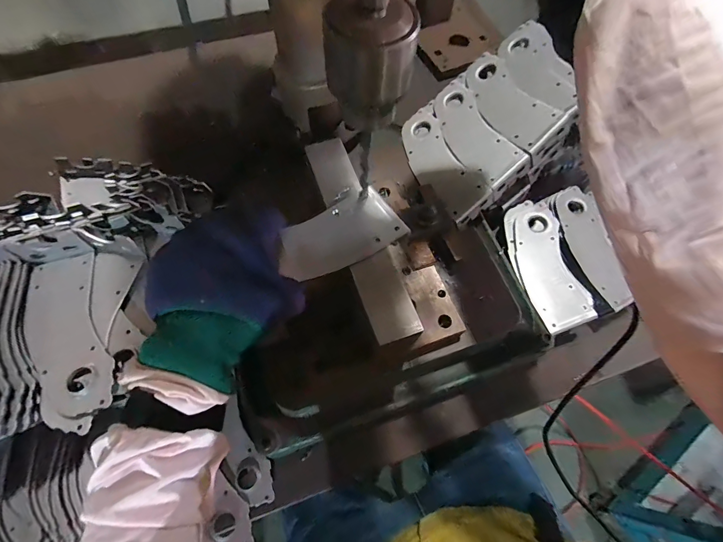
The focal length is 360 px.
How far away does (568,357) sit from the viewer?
0.463 meters

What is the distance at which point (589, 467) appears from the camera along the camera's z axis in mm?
1083

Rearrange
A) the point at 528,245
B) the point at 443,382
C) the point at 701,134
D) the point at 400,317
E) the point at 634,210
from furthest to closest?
1. the point at 528,245
2. the point at 443,382
3. the point at 400,317
4. the point at 634,210
5. the point at 701,134

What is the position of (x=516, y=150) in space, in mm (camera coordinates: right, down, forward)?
(197, -153, 459)

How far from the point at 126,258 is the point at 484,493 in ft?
1.829

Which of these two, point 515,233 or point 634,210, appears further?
point 515,233

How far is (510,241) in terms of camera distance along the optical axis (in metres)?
0.503

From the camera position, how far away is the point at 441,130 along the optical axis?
0.507m

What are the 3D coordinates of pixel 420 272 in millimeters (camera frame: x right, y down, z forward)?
(68, 2, 418)

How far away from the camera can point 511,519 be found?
46.1 cm

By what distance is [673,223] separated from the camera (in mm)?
194

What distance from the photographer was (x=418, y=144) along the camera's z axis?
0.513 m

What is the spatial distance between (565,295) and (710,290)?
0.292 meters

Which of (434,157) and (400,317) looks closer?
(400,317)

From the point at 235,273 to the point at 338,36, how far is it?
17.2cm

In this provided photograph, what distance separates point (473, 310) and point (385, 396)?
0.513 ft

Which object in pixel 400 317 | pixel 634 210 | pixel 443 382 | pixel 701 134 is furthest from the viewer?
pixel 443 382

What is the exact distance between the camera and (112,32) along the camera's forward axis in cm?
101.2

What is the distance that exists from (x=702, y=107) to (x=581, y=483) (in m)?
1.207

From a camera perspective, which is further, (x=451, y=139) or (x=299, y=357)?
(x=451, y=139)

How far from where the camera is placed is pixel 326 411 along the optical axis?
0.432 m

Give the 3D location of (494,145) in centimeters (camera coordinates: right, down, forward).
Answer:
(17.5, -16.6, 47.5)

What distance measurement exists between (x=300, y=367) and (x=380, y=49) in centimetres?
34.8
